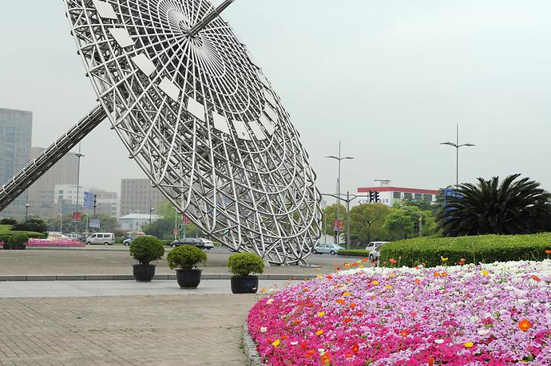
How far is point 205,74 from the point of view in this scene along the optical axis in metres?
36.8

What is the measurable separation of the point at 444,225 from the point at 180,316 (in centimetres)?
1077

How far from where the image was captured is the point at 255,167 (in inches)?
1442

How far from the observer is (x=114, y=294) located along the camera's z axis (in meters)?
20.6

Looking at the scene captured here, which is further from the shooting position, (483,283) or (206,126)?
(206,126)

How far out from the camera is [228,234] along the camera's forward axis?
34688mm

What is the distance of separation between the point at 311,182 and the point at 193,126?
34.2ft

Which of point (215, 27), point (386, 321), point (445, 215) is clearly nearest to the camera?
point (386, 321)

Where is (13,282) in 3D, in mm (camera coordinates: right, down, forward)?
(-9463, 3610, 24469)

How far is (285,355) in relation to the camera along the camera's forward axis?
928cm

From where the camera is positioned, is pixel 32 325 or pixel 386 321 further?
pixel 32 325

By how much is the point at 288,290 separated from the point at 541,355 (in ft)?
29.6

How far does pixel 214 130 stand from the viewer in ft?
116

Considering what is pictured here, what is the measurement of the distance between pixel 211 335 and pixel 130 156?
1980cm

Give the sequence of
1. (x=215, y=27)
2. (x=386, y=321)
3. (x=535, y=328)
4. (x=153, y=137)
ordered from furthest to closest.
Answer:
(x=215, y=27) > (x=153, y=137) > (x=386, y=321) > (x=535, y=328)

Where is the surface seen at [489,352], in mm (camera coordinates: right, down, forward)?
(2354, 1867, 7542)

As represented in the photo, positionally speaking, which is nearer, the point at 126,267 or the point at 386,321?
the point at 386,321

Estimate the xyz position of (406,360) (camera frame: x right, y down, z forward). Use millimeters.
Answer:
(1480, 2007, 7732)

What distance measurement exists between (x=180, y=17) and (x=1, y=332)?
28.9 meters

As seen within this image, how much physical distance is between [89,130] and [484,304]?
35.1 meters

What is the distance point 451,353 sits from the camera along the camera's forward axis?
7603mm

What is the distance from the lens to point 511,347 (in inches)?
297

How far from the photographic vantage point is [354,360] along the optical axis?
8109 mm
